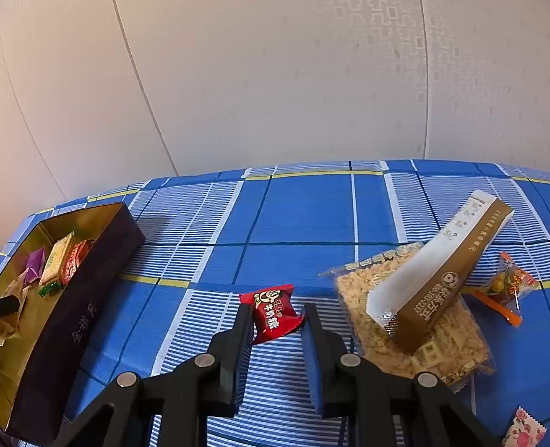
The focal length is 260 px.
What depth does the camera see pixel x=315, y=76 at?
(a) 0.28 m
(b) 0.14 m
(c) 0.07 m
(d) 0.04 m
a
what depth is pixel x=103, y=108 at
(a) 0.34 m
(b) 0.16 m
a
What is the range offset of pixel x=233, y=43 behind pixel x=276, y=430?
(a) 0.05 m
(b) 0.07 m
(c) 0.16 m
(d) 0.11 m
c
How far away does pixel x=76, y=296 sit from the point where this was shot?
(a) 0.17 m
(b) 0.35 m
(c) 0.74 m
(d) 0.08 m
a
